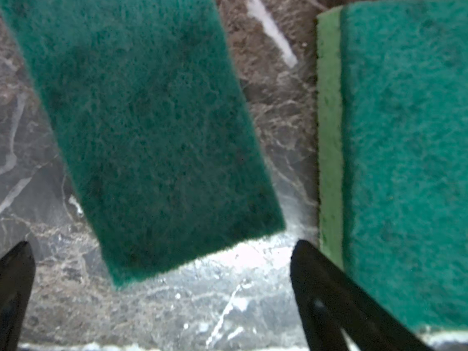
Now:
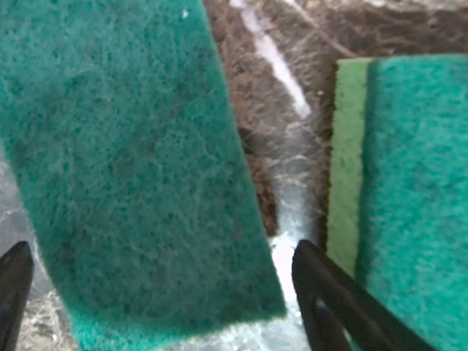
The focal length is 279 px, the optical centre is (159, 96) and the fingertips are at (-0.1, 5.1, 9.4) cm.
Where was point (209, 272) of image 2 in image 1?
[218, 194]
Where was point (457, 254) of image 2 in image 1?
[424, 165]
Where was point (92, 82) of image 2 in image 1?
[113, 35]
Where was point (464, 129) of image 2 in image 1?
[421, 58]
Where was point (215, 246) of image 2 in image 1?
[222, 171]
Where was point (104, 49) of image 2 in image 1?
[122, 7]
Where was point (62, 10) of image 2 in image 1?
out of view
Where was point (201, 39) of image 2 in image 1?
out of view
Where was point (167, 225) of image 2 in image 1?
[181, 154]
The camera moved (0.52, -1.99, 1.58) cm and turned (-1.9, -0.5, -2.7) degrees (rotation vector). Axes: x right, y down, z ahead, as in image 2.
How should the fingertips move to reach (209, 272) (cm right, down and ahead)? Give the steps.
In image 1: (218, 194)
Lens distortion: small
Without the rotation = (218, 194) rotated by (1.9, 0.5, 2.7) degrees = (215, 187)
Disparity in y = 187 - 272 = -85 px
Pixels from centre = 187 - 96 = 91 px
Depth = (focal length * move down - pixels from centre * move ahead) / disparity = (279 * (-1.99) - 91 * 1.58) / (-85) = (-555.21 - 143.78) / (-85) = -698.99 / (-85) = 8.2 cm
Right of the camera ~ 1.5 cm
Down from the camera ~ 4.8 cm
From the fingertips = (right, down, depth) - fingertips = (1.5, 4.8, 8.2) - (-0.1, 5.1, 9.4) = (1.6, -0.3, -1.2) cm
Between the fingers? yes
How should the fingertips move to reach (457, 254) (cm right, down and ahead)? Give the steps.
In image 1: (424, 165)
Lens distortion: small
Without the rotation = (424, 165) rotated by (1.9, 0.5, 2.7) degrees = (423, 168)
Disparity in y = 168 - 254 = -86 px
Pixels from centre = 168 - 96 = 72 px
Depth = (focal length * move down - pixels from centre * move ahead) / disparity = (279 * (-1.99) - 72 * 1.58) / (-86) = (-555.21 - 113.76) / (-86) = -668.97 / (-86) = 7.8 cm
Right of the camera ~ 8.3 cm
Down from the camera ~ 4.1 cm
From the fingertips = (right, down, depth) - fingertips = (8.3, 4.1, 7.8) - (-0.1, 5.1, 9.4) = (8.4, -1.0, -1.6) cm
Between the fingers? no
